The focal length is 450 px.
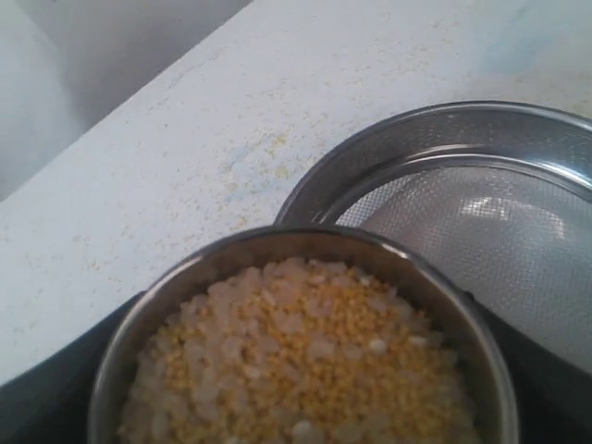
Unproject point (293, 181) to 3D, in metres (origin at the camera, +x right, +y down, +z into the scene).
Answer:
(-0.001, -0.015, 0.345)

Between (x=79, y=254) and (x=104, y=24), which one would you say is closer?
(x=79, y=254)

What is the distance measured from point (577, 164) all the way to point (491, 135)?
0.158 ft

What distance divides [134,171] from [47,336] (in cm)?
14.7

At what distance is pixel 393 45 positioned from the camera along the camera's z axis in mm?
407

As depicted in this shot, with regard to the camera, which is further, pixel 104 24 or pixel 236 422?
pixel 104 24

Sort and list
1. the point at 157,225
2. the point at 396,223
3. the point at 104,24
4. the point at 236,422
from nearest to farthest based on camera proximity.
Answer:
the point at 236,422 → the point at 396,223 → the point at 157,225 → the point at 104,24

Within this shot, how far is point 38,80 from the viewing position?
461mm

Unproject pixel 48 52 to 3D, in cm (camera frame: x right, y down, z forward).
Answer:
(-24.2, -14.7, 45.3)

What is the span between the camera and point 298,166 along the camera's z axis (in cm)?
35.3

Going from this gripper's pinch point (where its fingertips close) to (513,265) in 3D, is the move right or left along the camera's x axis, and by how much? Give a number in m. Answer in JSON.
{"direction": "right", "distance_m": 0.122}

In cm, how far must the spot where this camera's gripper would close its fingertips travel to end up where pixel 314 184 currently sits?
15.1

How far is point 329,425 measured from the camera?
2.48 inches

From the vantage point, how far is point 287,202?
253mm

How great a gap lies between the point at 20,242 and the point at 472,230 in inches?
14.25

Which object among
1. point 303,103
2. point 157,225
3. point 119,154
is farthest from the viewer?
point 119,154

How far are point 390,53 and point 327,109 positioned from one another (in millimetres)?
80

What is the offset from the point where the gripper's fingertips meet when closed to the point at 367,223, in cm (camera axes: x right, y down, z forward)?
(4.5, -1.8, 17.4)

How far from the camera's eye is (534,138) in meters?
0.27

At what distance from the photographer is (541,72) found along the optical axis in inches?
13.63

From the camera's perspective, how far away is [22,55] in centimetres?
44.1

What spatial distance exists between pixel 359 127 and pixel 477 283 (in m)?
0.16

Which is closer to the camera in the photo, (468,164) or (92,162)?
(468,164)

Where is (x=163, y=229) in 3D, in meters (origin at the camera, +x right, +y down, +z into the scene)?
(-0.102, 0.022, 0.354)

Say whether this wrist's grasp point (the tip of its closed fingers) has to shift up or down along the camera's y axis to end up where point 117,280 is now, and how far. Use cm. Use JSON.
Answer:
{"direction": "down", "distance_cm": 2.7}

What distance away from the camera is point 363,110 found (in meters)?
0.37

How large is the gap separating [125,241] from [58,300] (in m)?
0.06
